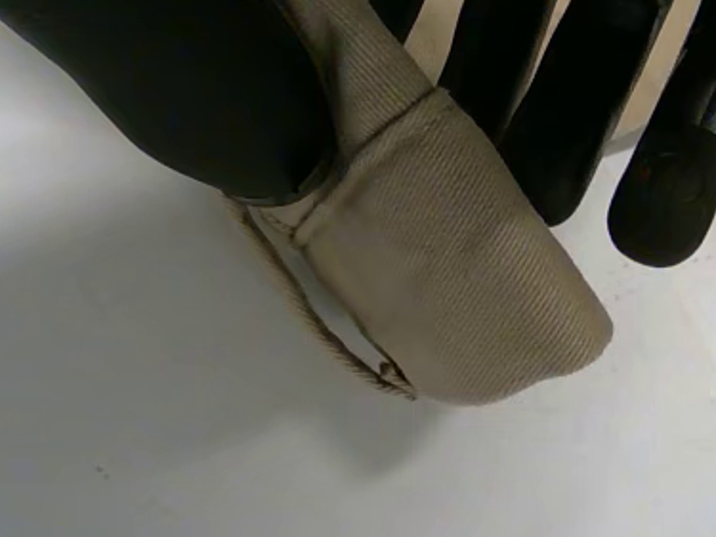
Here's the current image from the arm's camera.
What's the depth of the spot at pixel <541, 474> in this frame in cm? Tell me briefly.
Measured from the camera, the spot at pixel <541, 474> is 18.0 centimetres away.
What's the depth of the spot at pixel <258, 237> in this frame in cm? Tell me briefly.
Measured from the camera, the spot at pixel <258, 237> is 16.9 centimetres away.
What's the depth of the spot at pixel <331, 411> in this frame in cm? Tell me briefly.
Measured from the camera, the spot at pixel <331, 411> is 16.3 centimetres away.
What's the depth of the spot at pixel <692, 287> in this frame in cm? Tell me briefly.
Measured from the camera, the spot at pixel <692, 287> is 23.0 centimetres away.
